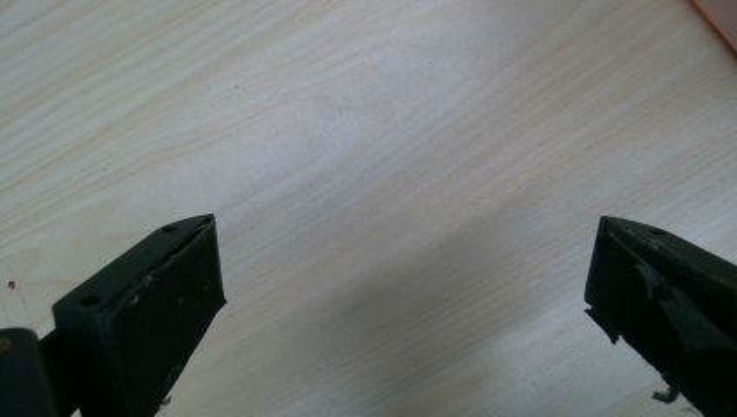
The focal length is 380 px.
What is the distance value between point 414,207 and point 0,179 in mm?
178

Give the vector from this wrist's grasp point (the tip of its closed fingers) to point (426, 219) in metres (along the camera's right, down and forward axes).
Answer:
(0.012, -0.003, 0.024)

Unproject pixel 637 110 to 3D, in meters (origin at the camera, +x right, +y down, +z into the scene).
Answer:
(0.096, -0.035, 0.134)

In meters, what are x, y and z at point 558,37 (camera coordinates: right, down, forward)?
(0.071, -0.064, 0.140)

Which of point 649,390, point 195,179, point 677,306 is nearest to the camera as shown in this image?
point 677,306

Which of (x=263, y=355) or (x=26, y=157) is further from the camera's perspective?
(x=26, y=157)

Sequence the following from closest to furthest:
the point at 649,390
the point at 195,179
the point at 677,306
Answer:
the point at 677,306 → the point at 649,390 → the point at 195,179

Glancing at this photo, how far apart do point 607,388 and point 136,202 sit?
187 mm

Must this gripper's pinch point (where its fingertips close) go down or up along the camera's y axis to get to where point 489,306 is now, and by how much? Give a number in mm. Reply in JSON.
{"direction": "down", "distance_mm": 27}

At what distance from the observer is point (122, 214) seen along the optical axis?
15.3 cm

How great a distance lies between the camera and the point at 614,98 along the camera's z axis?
135mm

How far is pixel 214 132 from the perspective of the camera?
0.152m

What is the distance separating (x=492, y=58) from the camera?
14.2 centimetres

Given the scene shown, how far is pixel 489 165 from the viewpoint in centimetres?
13.8

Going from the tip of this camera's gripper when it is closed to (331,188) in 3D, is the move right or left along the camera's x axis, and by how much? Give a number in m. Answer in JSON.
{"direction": "left", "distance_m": 0.024}

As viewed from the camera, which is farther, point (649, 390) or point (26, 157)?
point (26, 157)

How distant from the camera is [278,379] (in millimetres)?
138

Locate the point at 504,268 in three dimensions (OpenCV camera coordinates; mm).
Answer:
(48, 21, 133)

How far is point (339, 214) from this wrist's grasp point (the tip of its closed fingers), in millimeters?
35

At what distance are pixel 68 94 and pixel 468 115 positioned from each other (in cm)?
17.0

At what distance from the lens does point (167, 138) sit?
155 mm

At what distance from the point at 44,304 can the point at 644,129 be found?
240mm

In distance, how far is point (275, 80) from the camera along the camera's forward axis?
0.499 ft

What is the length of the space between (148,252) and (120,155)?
0.360 feet

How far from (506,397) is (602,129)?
0.100 meters

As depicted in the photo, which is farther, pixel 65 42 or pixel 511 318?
pixel 65 42

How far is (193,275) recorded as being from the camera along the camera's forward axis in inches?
3.05
